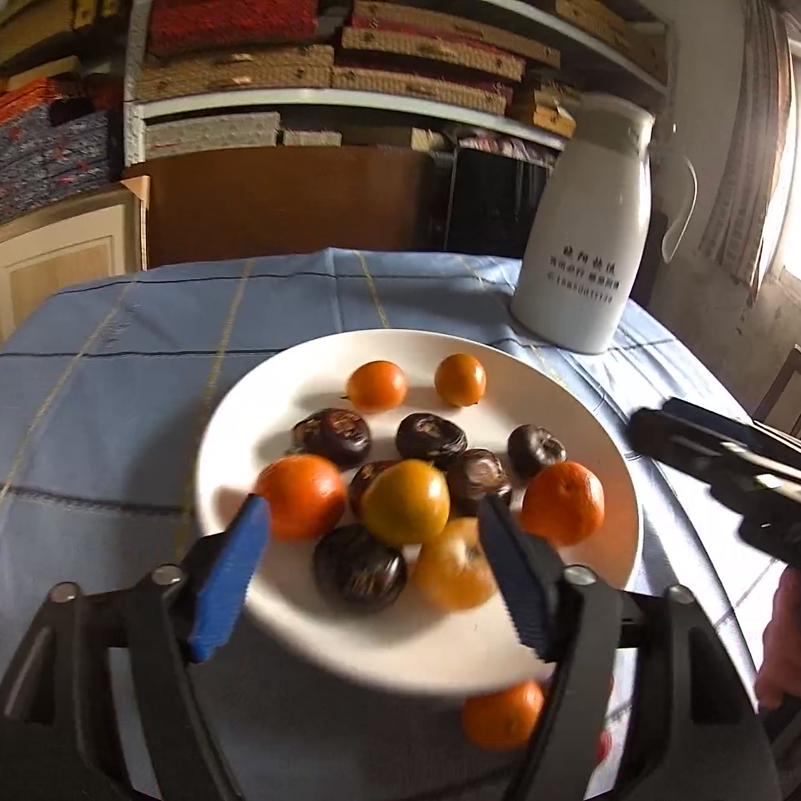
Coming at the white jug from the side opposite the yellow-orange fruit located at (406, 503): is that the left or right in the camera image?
right
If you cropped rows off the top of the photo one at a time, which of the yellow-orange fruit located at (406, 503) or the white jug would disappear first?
the white jug
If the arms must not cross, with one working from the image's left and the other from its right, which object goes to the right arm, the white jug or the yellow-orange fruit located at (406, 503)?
the white jug
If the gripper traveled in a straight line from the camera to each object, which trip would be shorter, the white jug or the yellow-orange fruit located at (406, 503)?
the yellow-orange fruit
